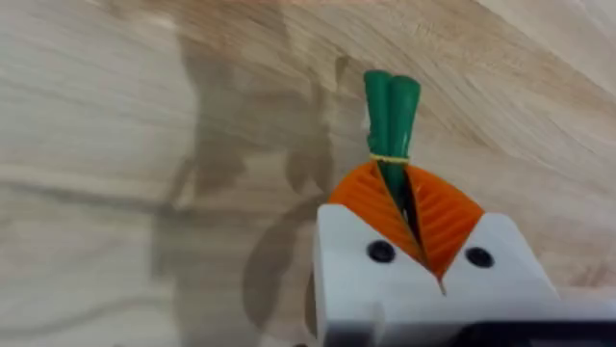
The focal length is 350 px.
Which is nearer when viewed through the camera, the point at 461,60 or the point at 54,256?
the point at 54,256

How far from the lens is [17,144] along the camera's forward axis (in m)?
0.160

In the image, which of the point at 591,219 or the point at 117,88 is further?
the point at 591,219

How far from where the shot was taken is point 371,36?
220 mm

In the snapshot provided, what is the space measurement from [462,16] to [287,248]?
20.4 centimetres

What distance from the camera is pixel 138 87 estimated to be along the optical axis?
0.174 metres

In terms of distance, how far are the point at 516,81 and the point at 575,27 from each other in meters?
0.081

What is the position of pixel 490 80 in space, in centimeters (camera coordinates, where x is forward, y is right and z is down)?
(27.8, 14.7, -7.6)

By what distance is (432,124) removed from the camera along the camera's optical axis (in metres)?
0.264

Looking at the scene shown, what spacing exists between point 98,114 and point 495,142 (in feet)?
0.964

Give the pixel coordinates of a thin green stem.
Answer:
[390,120]

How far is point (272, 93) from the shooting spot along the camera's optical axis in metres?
0.204

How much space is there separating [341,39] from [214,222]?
13.5cm

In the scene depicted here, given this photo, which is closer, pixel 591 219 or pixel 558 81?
pixel 558 81

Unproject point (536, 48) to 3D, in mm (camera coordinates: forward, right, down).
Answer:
(291, 192, -106)

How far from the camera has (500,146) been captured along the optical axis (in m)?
0.305

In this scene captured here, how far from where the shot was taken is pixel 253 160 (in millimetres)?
211

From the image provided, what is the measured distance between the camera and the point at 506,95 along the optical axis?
0.290m
